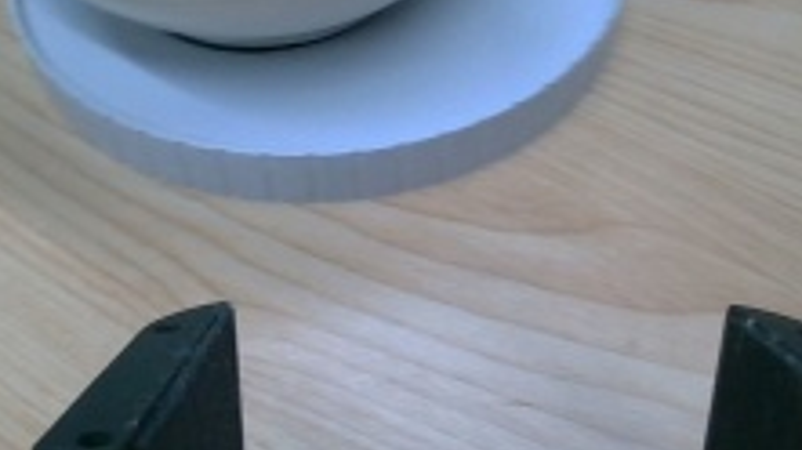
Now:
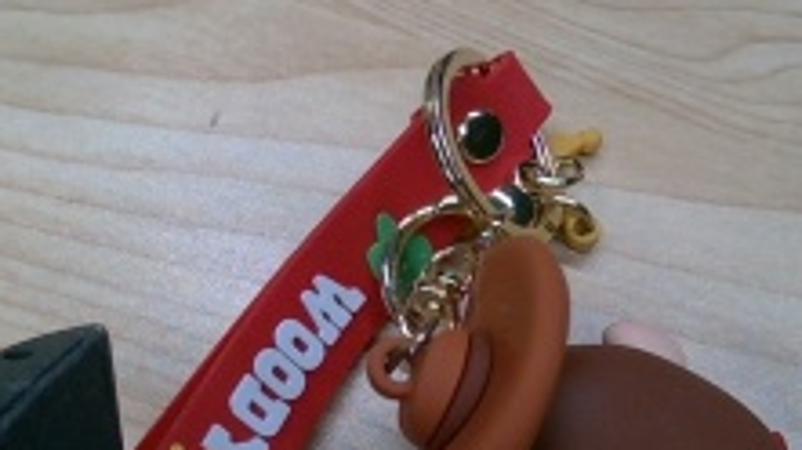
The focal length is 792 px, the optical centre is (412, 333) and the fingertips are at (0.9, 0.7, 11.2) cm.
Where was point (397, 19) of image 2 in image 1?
[774, 271]
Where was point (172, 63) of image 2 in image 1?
[590, 287]
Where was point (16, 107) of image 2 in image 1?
[465, 310]
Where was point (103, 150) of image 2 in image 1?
[543, 360]
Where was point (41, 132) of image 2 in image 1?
[490, 336]
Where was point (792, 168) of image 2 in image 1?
out of view
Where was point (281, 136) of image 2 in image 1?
[688, 366]
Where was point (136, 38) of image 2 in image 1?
[555, 259]
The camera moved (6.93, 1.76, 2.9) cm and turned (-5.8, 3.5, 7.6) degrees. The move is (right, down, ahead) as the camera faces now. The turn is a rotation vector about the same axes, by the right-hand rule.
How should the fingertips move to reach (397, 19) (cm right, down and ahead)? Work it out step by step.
Match in image 1: (774, 271)
Lens distortion: small
With the camera's turn undone = (774, 271) rotated by (5.8, -3.5, -7.6) degrees = (706, 148)
Disparity in x = 706 - 397 = 309 px
Pixels from centre = 706 - 412 = 294 px
Depth = (focal length * move right - pixels from centre * move ahead) / disparity = (792 * 6.93 - 294 * 2.9) / 309 = (5488.56 - 852.6) / 309 = 4635.96 / 309 = 15.0 cm
Right of the camera = (x - centre x) * depth / focal length = (397 - 412) * 15.0 / 792 = -0.3 cm
Down from the camera = (y - centre y) * depth / focal length = (19 - 333) * 15.0 / 792 = -5.9 cm
From the fingertips = (right, down, depth) - fingertips = (-0.3, -5.9, 15.0) - (0.9, 0.7, 11.2) = (-1.2, -6.6, 3.8) cm
Would closing now pinch that exact spot? no
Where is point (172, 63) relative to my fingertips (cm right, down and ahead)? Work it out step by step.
Match in image 1: (590, 287)
Lens distortion: small
With the camera's turn undone = (590, 287) rotated by (5.8, -3.5, -7.6) degrees = (529, 187)
Disparity in x = 529 - 172 = 357 px
Pixels from centre = 529 - 412 = 117 px
Depth = (focal length * move right - pixels from centre * move ahead) / disparity = (792 * 6.93 - 117 * 2.9) / 357 = (5488.56 - 339.3) / 357 = 5149.26 / 357 = 14.4 cm
Right of the camera = (x - centre x) * depth / focal length = (172 - 412) * 14.4 / 792 = -4.4 cm
Down from the camera = (y - centre y) * depth / focal length = (63 - 333) * 14.4 / 792 = -4.9 cm
From the fingertips = (right, down, depth) - fingertips = (-4.4, -4.9, 14.4) - (0.9, 0.7, 11.2) = (-5.3, -5.6, 3.2) cm
Would closing now pinch that exact spot? no
